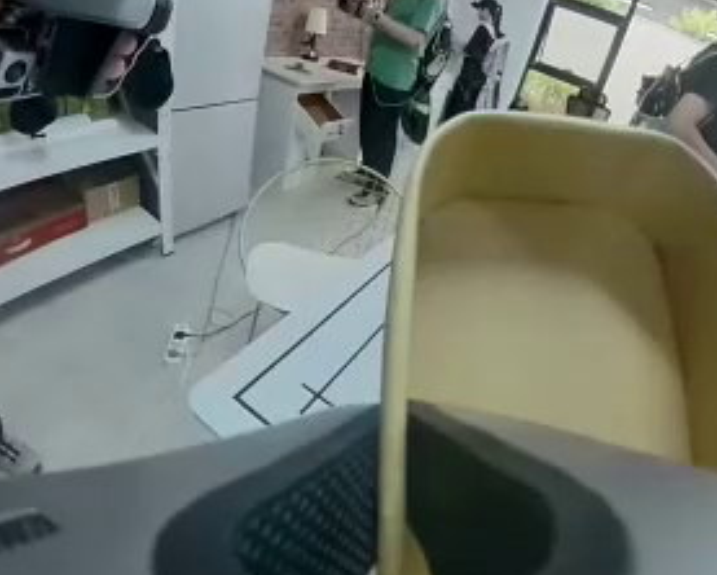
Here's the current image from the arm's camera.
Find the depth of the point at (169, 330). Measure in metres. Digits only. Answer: 1.54
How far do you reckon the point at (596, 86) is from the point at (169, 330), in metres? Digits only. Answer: 4.64
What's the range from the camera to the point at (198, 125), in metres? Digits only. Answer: 1.61
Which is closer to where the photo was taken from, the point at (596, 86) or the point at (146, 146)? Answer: point at (146, 146)
